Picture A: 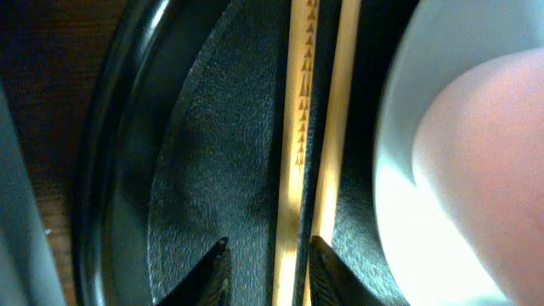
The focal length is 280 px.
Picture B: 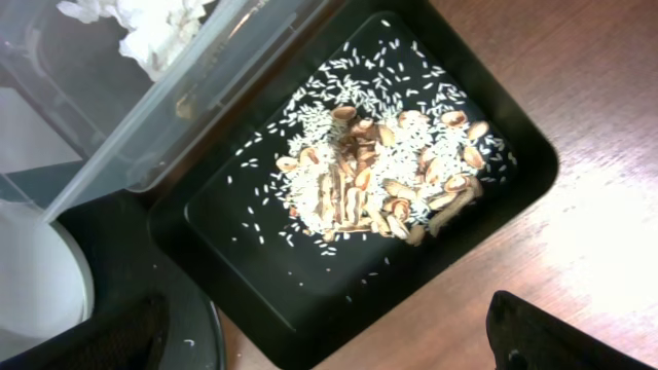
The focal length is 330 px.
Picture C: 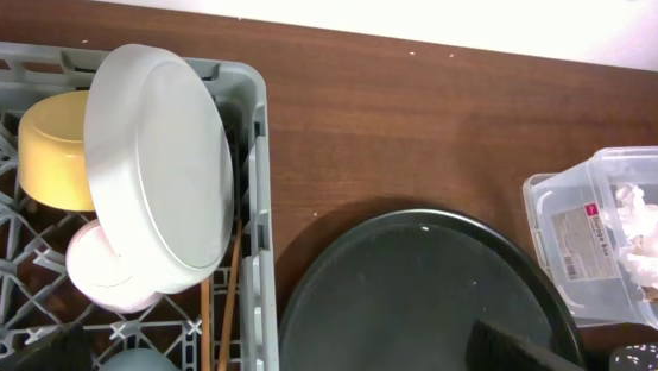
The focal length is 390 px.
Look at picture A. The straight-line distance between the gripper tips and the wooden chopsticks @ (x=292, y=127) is 4.3 cm.
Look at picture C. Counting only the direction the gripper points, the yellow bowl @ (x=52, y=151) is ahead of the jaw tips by 18.9 cm.
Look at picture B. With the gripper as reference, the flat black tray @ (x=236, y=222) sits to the left.
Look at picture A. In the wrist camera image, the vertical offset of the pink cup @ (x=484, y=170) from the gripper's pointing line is 4.0 cm up.
